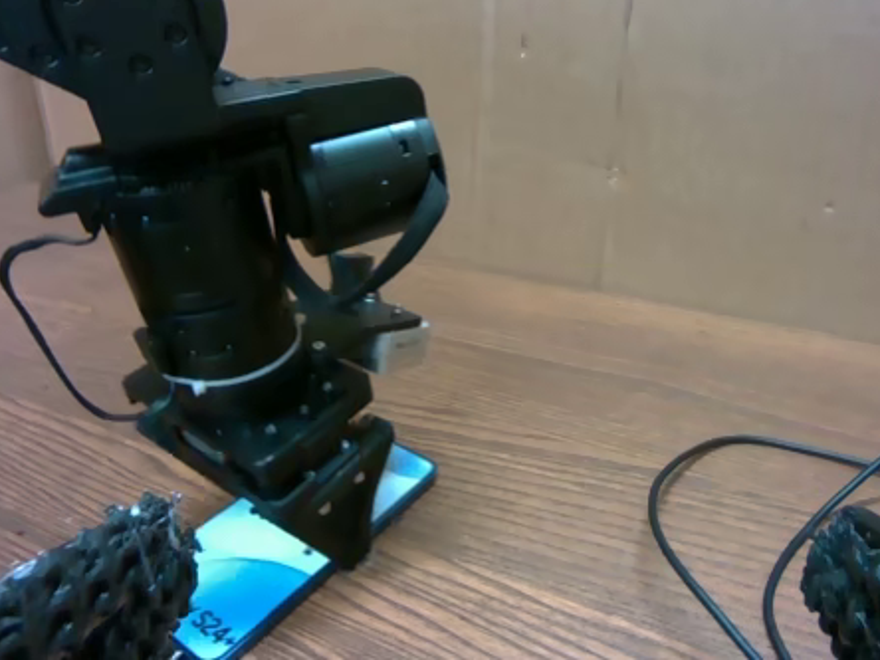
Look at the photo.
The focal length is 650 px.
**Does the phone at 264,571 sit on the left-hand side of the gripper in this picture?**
Yes

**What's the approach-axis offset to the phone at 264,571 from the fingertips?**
0.152 m

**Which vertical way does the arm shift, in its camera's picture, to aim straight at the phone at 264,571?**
Down

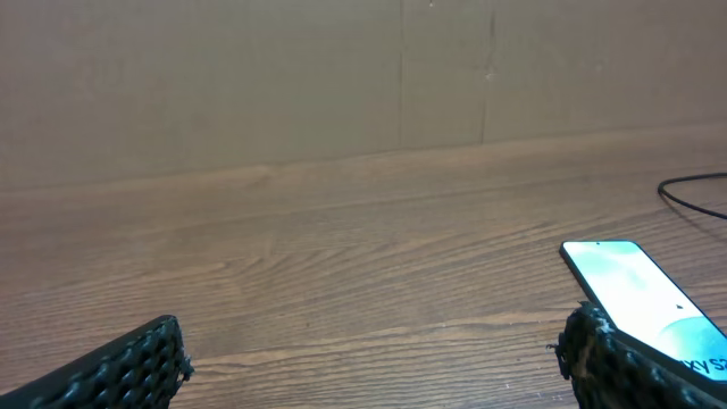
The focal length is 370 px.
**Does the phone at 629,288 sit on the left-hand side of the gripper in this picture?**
No

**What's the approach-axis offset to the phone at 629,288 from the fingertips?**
0.184 m

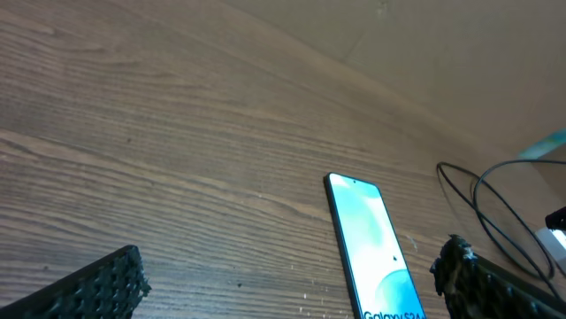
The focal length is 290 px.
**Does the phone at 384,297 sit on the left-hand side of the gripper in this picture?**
No

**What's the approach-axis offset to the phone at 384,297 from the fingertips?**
0.098 m

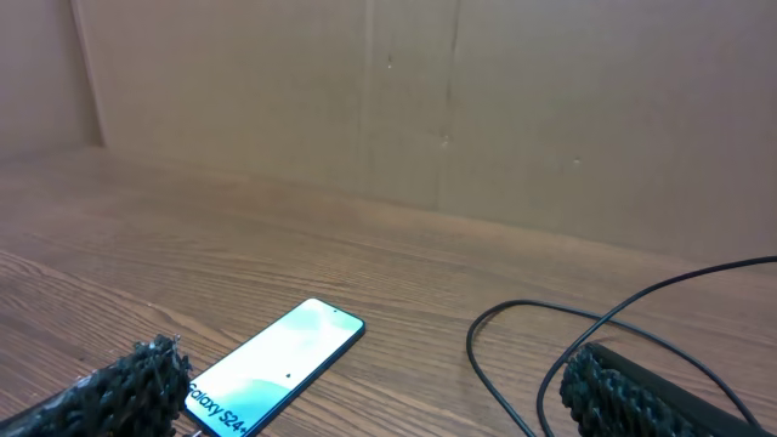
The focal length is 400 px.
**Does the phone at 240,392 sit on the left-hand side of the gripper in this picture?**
Yes

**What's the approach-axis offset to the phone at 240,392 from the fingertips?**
0.146 m

